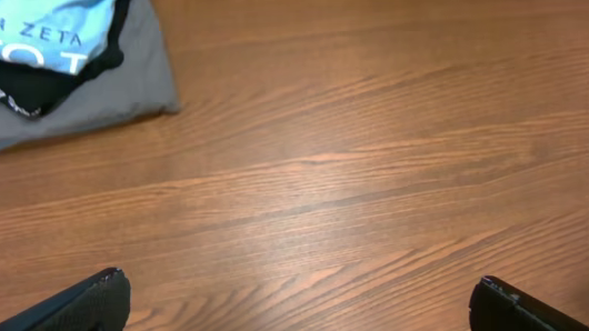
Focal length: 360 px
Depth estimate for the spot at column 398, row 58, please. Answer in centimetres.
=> about 60.9 centimetres
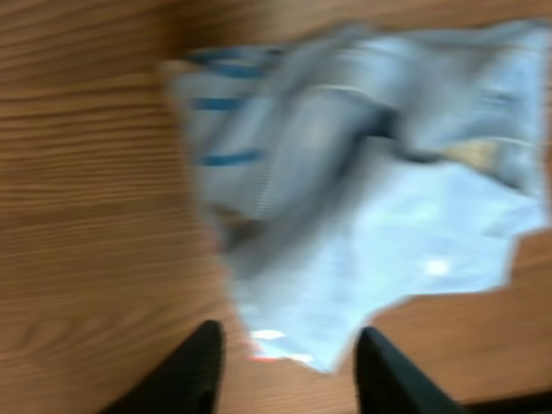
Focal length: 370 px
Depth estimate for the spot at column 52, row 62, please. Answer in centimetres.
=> about 19.3 centimetres
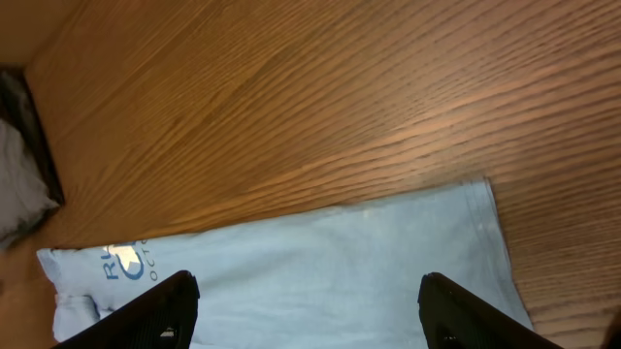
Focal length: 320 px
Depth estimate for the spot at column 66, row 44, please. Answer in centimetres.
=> about 51.1 centimetres
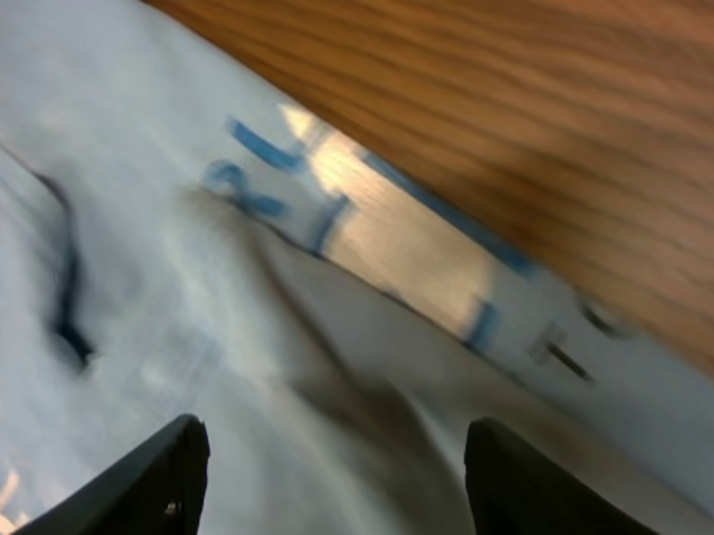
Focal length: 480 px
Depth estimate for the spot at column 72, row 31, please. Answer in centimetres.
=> about 17.7 centimetres
